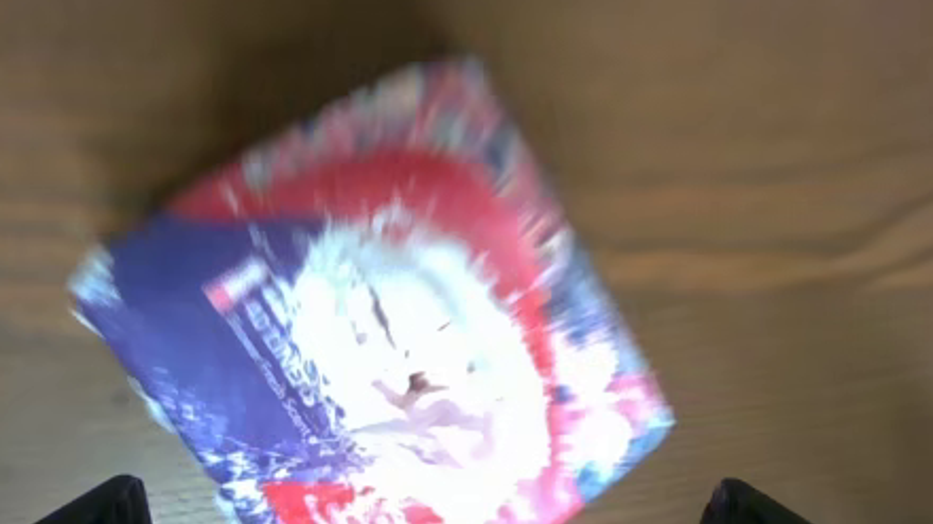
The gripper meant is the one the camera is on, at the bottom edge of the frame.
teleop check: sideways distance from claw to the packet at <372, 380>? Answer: Lining my fingers up with the packet at <372, 380> takes a sideways move of 1.1 cm to the left.
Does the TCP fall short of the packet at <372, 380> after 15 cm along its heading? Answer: No
